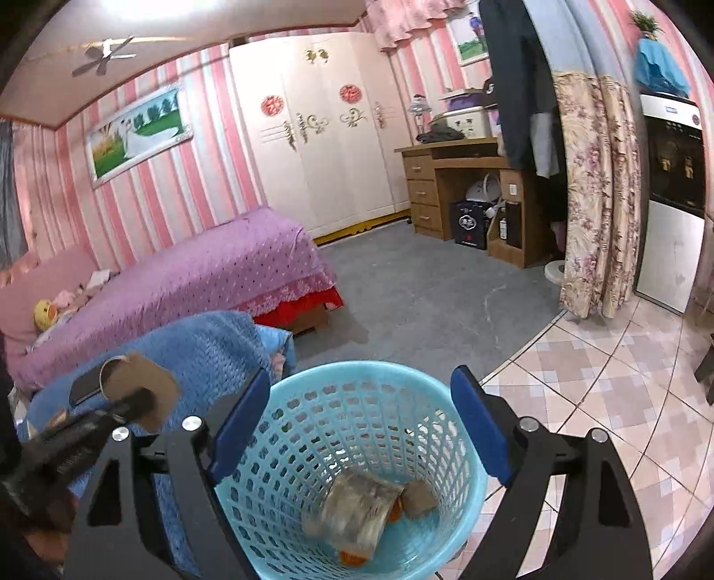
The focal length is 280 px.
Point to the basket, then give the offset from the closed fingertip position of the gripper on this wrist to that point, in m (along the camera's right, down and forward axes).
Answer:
(313, 393), offset (-0.054, 0.079, 0.174)

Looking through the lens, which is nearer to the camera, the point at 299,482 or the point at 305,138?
the point at 299,482

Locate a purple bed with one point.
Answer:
(188,277)

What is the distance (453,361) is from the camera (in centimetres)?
91.0

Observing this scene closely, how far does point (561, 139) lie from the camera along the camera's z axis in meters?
0.79

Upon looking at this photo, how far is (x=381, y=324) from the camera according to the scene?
3.984ft

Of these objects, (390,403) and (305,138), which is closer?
(390,403)

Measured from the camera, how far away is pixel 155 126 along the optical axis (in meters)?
1.86

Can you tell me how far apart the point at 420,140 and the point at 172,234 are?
2.55 meters

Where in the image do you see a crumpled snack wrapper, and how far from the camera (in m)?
(357, 513), 0.276 m

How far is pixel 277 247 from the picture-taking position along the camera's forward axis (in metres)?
1.02

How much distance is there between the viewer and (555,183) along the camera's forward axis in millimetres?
1104

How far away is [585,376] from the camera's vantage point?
64.3 cm

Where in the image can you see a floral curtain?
(589,201)

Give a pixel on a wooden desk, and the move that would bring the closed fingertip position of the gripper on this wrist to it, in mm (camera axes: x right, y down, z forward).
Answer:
[451, 183], offset (657, -815, 1629)

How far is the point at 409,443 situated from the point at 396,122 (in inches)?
110.65

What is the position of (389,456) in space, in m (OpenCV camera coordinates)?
(0.044, 0.231, 0.340)

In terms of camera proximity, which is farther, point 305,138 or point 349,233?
point 349,233

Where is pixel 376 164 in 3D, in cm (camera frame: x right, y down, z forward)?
(17.8, -123.8, 243.7)

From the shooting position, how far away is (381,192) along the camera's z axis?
254.8 cm

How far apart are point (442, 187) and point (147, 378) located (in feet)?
6.43

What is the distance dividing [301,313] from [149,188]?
2.44 metres
